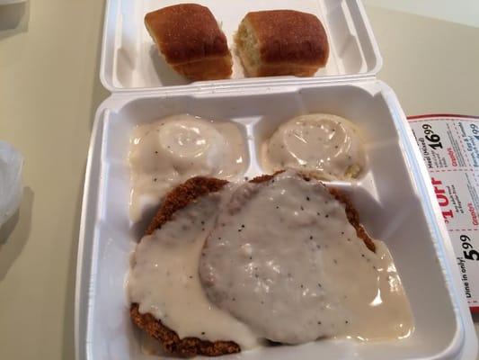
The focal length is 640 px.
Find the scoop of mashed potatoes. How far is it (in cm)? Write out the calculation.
Location: (180, 157)
Endpoints: (130, 176), (240, 132)
Size in pixels = sqrt((240 - 130)**2 + (176 - 132)**2) = 118 px
Physical size ~ 8.6 cm
Depth = focal length * physical size / size in pixels = 640 * 8.6 / 118 = 46.6 cm
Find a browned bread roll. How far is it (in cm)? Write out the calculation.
Location: (281, 43)
Endpoints: (235, 40), (328, 46)
Size in pixels = sqrt((328 - 235)**2 + (46 - 40)**2) = 93 px
Physical size ~ 7.5 cm
Depth = focal length * physical size / size in pixels = 640 * 7.5 / 93 = 51.6 cm
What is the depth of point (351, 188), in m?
0.459
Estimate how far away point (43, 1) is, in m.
0.614
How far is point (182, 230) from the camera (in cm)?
43.4
